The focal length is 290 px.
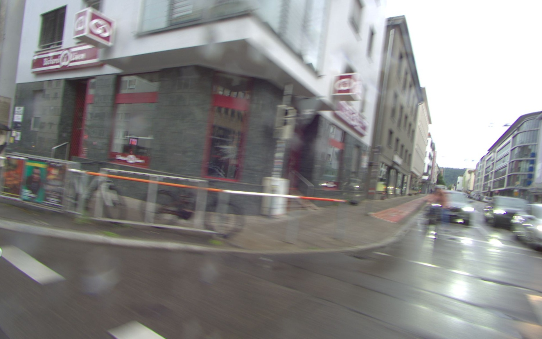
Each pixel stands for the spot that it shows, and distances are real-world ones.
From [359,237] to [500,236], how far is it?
811cm

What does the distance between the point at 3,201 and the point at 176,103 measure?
4.36 metres

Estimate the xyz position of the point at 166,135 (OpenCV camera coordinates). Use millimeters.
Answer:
(-2977, -945, 8194)

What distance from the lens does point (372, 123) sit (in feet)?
62.3

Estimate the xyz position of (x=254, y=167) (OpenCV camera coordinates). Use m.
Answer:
(-0.47, -0.05, 8.11)

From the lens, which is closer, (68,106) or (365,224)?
(365,224)

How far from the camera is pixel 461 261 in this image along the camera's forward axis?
249 inches

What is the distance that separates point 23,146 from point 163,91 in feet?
32.0

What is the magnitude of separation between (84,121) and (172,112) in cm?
510

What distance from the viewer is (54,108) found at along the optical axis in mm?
12038

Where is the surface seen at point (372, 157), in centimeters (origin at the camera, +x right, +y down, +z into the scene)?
(766, -85, 2165)

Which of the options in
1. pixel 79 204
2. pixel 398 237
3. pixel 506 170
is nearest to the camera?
pixel 79 204

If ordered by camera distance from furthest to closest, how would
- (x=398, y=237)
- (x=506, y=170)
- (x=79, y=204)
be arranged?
(x=506, y=170), (x=398, y=237), (x=79, y=204)

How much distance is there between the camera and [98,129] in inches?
396

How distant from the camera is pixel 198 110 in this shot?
7.76 metres

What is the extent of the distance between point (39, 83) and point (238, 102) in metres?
10.6

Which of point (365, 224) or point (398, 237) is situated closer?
point (398, 237)

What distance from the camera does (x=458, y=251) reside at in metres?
7.42

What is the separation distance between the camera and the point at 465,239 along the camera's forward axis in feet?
31.4

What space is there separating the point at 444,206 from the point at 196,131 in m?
8.85

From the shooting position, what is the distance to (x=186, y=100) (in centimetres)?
790

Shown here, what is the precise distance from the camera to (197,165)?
780cm

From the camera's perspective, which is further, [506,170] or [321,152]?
[506,170]
